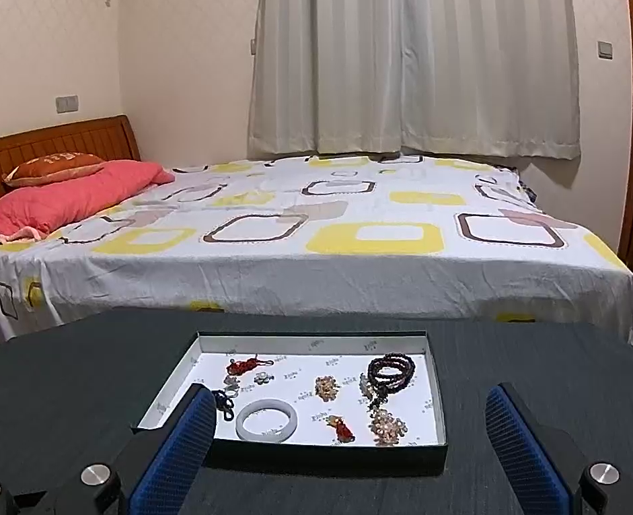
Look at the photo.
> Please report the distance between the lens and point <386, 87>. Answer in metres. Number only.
1.84
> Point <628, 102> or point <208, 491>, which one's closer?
point <208, 491>
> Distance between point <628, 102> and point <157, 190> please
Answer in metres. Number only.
2.35
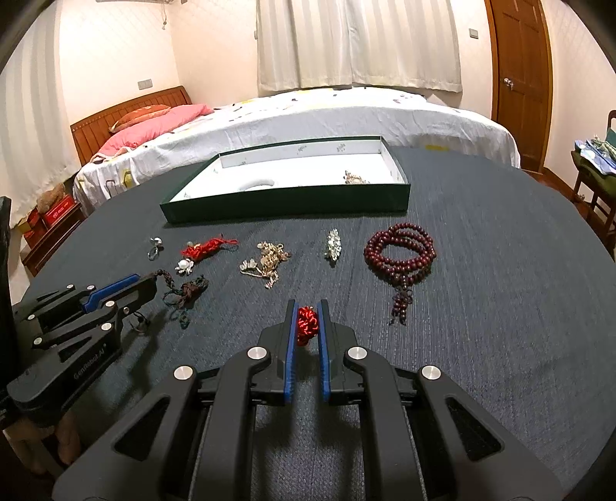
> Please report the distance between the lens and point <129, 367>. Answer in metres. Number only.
0.14
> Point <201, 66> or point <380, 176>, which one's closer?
point <380, 176>
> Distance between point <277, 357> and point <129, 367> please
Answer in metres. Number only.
0.16
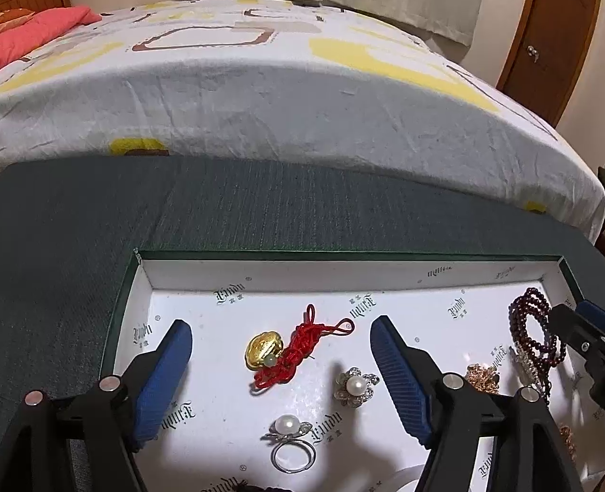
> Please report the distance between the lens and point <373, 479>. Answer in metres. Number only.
0.11
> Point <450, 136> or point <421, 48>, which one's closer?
point <450, 136>
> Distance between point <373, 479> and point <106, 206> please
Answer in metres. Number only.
0.27
